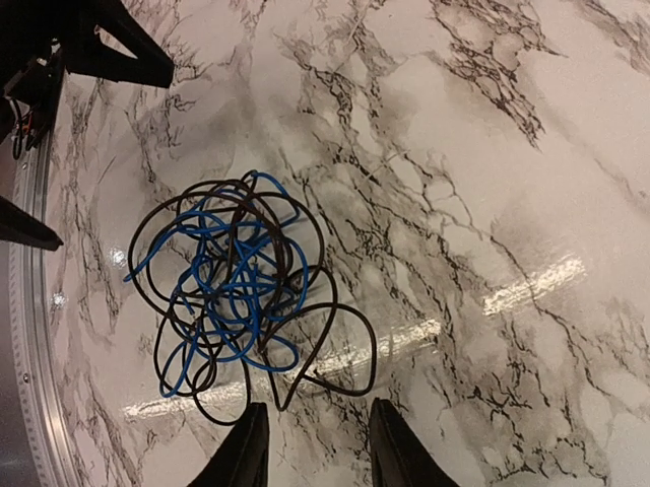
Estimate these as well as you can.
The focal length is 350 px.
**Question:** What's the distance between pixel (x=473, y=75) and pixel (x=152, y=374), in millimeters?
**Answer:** I get 242mm.

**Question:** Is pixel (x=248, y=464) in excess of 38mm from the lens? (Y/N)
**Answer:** Y

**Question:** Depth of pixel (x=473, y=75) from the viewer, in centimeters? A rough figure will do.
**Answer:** 14cm, roughly.

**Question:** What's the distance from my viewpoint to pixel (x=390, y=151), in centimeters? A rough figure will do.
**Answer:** Approximately 15cm.

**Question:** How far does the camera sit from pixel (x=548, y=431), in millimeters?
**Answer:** About 104mm from the camera.

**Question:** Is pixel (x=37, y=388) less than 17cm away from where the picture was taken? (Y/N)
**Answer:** N

